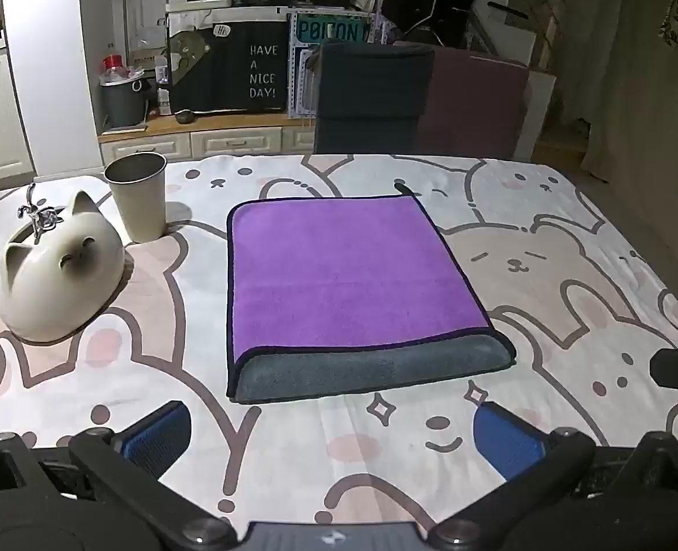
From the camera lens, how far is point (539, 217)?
0.694m

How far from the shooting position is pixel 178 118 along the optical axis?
205.4 cm

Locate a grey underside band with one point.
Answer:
[374,369]

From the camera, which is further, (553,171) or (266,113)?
(266,113)

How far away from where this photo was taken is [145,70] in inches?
80.71

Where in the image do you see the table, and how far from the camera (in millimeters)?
(593, 254), 635 millimeters

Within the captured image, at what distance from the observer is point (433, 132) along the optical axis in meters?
2.106

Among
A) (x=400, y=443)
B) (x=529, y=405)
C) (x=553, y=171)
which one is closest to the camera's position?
(x=400, y=443)

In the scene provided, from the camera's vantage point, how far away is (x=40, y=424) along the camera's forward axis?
32.9cm

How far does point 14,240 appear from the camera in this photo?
0.386 meters

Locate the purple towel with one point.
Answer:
(339, 271)

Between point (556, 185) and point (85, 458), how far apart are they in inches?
36.18

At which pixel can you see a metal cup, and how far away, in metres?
[138,202], 0.498 metres

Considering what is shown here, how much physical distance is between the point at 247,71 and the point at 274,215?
1.751 m

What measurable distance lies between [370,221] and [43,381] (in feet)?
1.557

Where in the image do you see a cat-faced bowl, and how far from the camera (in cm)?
(57, 277), 38.0 cm

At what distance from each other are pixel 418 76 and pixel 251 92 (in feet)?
3.624

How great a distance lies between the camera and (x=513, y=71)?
6.365ft

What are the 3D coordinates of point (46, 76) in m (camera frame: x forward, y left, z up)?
(1.628, 1.449, 1.033)

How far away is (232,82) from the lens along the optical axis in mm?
2031

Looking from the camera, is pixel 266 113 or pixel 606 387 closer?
pixel 606 387

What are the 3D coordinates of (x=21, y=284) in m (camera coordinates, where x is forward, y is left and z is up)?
(0.357, 0.328, -0.003)
